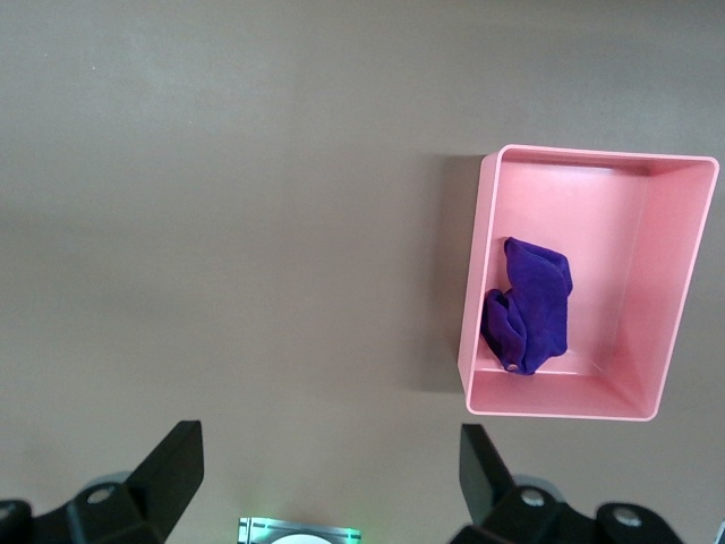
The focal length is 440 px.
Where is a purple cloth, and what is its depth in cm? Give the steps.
Position in the image: (525, 317)
Edge pixels: (521, 373), (531, 244)
Size in pixels = √((531 - 521)² + (373 - 244)²) = 129 px
Physical size ≈ 16.8 cm
Depth = focal length × physical size / size in pixels = 440 × 16.8 / 129 = 57.3 cm
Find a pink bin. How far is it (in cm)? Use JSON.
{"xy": [625, 214], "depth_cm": 58.1}
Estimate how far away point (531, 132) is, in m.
0.554
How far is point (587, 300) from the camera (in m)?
0.611
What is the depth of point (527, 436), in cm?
66.5
